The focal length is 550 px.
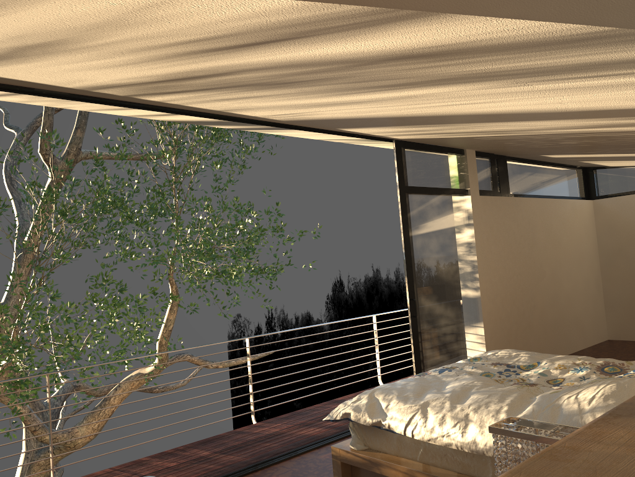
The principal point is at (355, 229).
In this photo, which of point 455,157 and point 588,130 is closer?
point 588,130

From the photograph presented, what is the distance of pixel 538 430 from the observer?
1.60 metres

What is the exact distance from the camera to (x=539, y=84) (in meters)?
2.65

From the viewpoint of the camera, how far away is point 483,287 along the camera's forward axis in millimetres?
5780

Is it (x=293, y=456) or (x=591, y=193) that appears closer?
(x=293, y=456)

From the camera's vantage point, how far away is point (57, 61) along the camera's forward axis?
7.98 ft

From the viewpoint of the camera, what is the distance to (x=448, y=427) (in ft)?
9.15

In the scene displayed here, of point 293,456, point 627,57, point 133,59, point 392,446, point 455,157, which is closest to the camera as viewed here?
point 627,57

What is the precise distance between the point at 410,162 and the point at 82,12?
373 centimetres

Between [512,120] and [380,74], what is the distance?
1572mm

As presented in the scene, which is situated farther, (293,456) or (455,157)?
(455,157)

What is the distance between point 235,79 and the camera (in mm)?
2721

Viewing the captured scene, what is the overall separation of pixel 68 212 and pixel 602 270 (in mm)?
7167

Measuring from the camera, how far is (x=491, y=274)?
5908 millimetres

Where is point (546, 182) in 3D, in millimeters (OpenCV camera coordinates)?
(2476, -616, 7135)

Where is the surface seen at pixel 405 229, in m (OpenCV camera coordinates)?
(0.46, -0.01, 5.08)

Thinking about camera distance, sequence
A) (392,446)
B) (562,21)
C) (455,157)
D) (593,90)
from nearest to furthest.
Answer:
(562,21) → (593,90) → (392,446) → (455,157)

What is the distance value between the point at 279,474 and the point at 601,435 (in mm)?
3018

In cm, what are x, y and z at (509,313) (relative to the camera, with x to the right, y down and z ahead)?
(170, 92, 607)

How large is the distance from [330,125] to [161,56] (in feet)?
6.69

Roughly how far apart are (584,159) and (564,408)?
4.96m

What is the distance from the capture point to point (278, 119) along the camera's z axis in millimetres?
4027

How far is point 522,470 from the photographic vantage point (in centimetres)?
98
